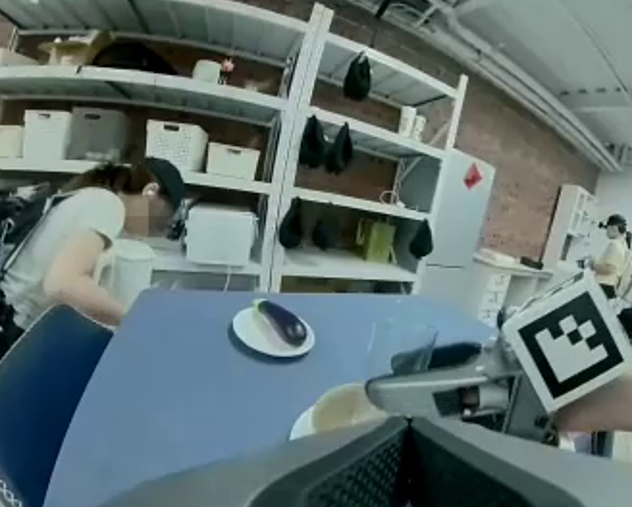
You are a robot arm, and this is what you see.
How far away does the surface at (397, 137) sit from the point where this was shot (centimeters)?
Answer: 156.8 centimeters
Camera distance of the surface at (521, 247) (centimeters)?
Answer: 295.6 centimeters
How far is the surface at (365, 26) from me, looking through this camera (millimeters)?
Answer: 1932 millimeters
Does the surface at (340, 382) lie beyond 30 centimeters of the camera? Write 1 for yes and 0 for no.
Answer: 1
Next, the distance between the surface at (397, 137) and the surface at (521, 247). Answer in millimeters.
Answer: 2520 millimeters
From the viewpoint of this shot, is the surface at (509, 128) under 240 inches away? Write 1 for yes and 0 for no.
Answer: 1
